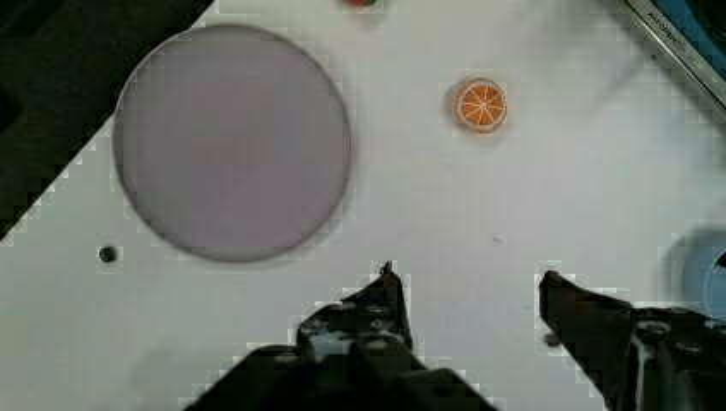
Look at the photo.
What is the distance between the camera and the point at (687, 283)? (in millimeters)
519mm
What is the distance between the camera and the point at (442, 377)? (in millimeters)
89mm
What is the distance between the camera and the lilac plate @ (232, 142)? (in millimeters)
491mm
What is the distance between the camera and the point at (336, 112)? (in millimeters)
499mm
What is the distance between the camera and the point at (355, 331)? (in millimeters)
119mm
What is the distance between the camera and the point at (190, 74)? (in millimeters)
482mm
